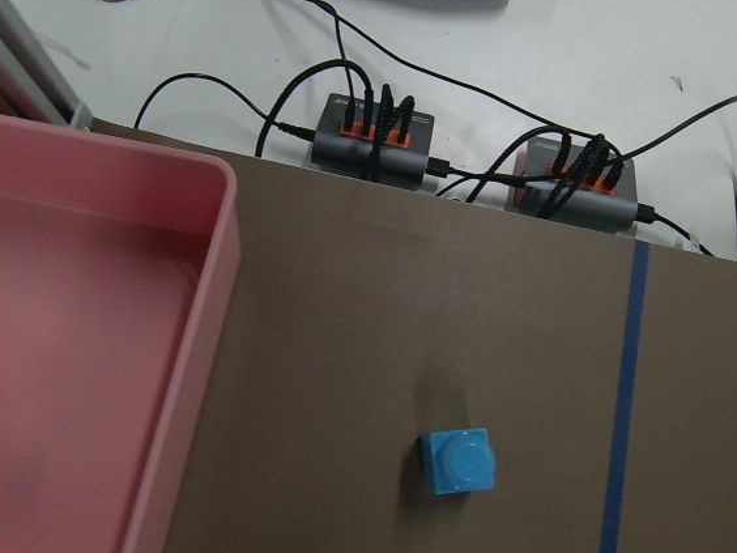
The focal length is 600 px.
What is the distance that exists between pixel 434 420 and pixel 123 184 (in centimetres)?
22.3

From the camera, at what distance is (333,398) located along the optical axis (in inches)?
14.24

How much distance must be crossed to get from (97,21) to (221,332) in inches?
13.69

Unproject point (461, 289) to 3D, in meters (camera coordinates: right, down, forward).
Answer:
(0.060, 0.008, 0.386)

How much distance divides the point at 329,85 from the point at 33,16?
271mm

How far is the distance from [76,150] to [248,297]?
12.8 centimetres

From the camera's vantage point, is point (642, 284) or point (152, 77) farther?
point (152, 77)

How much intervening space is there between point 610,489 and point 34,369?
34.6cm

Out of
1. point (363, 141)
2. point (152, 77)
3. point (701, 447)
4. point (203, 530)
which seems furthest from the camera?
point (152, 77)

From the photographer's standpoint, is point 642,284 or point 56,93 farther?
point 642,284

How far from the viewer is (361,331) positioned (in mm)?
373

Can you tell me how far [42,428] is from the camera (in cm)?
34.4

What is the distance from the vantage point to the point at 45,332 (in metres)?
0.36

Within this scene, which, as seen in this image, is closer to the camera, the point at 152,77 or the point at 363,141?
the point at 363,141

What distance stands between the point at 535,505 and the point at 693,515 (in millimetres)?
96

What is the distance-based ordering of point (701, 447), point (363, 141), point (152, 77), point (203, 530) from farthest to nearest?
point (152, 77), point (363, 141), point (701, 447), point (203, 530)

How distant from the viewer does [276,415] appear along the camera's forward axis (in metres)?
0.36

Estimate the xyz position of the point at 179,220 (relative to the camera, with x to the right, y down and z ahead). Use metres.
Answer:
(-0.114, -0.034, 0.363)

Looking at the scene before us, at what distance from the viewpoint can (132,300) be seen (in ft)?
1.20

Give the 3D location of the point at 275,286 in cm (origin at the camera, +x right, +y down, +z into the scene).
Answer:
(-5.8, 0.7, 37.6)

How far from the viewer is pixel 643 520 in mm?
357

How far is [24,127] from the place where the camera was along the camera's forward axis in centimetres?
28.5

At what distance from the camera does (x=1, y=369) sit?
350mm
